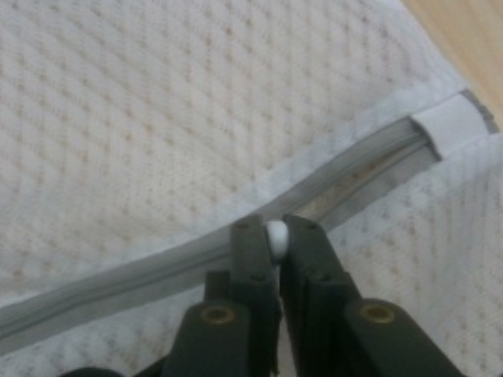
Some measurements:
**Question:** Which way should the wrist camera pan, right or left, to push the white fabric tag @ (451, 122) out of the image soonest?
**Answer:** Left.

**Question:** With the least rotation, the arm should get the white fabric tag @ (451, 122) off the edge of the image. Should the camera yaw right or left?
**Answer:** Left.

